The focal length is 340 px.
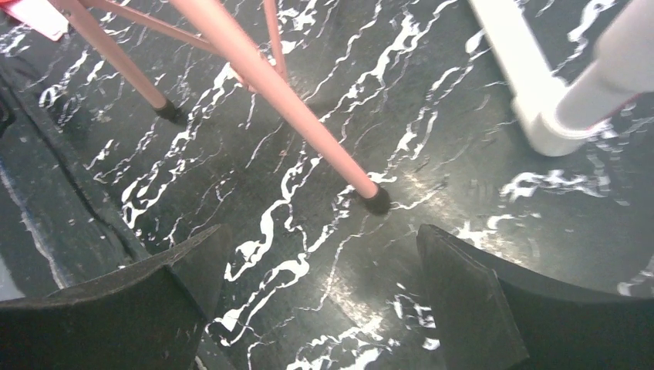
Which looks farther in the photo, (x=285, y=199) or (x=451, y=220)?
(x=285, y=199)

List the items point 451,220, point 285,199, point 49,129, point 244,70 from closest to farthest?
point 244,70 → point 451,220 → point 285,199 → point 49,129

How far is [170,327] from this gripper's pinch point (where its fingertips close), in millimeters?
73

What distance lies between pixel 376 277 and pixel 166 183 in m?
0.228

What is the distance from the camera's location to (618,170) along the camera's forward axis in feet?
0.744

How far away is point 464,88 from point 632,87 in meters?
0.142

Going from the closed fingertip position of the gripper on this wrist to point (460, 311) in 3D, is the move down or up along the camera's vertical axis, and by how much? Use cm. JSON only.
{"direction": "down", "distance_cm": 1.9}

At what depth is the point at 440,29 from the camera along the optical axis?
284mm

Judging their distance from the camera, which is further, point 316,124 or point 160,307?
point 316,124

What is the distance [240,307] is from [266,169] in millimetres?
124

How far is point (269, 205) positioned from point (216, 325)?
0.115 meters

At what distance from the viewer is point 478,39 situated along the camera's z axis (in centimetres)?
27.3

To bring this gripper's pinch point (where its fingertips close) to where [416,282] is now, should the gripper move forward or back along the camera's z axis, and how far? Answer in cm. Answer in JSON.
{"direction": "forward", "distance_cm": 10.2}

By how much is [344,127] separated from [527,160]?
145mm

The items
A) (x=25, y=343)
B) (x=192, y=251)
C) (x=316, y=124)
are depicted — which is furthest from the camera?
(x=316, y=124)

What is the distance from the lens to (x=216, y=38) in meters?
0.134

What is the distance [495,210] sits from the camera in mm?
245

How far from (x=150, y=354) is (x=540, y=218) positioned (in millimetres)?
248

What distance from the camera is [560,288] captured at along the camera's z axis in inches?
2.96

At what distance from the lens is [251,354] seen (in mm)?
278

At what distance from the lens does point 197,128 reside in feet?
1.115

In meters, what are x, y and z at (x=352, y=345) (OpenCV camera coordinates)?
(0.019, 0.121, 0.256)

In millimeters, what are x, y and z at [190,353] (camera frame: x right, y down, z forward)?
(-44, 53, 106)

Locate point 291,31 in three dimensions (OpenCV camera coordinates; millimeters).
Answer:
(-35, -154, 328)

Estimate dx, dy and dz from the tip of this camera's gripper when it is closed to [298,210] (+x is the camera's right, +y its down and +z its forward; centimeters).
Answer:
(-2.4, 0.0, 14.1)

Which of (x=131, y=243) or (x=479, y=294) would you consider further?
(x=131, y=243)

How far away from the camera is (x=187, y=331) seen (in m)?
0.104
